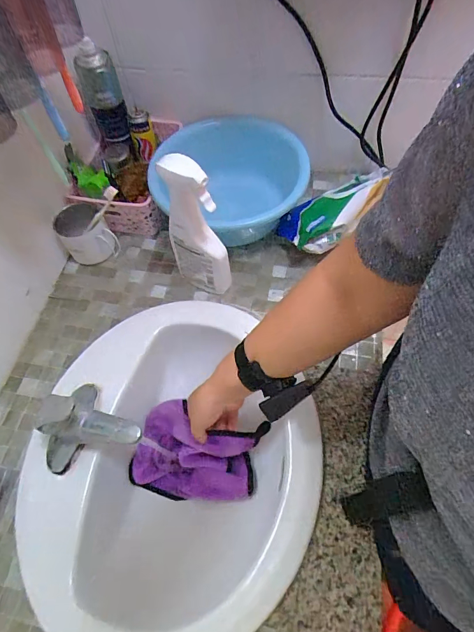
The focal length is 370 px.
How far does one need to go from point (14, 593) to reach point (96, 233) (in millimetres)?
527

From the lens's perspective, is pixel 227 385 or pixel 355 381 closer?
pixel 227 385

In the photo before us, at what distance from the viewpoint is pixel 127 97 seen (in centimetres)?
80.7

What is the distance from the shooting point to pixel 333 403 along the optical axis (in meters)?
0.552

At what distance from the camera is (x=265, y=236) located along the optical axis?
0.683m

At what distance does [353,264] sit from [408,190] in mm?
89

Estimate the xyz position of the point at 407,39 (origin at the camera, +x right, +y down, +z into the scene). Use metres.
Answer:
(0.256, -0.415, 0.552)

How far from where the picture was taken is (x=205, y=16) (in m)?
0.510

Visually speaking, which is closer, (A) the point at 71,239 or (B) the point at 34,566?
(B) the point at 34,566

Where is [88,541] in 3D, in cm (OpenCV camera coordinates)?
(-20.0, 30.3, 49.3)

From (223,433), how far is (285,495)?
0.127 metres

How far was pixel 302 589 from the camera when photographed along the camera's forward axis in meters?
0.446

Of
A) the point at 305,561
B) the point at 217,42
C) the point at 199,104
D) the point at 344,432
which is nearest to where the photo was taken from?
the point at 305,561

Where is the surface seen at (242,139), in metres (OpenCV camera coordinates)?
(0.010, -0.343, 0.713)

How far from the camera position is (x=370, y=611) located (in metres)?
0.431

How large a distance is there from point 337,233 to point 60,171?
0.435m

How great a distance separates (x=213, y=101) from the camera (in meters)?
0.882

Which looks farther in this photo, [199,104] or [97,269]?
[199,104]

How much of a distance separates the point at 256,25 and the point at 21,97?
0.379 m

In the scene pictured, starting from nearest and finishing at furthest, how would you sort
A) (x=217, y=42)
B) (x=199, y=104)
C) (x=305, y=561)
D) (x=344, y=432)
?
1. (x=305, y=561)
2. (x=344, y=432)
3. (x=217, y=42)
4. (x=199, y=104)

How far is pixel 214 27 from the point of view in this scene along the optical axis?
0.549m

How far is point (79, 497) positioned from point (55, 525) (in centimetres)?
4.2

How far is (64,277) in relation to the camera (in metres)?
0.680
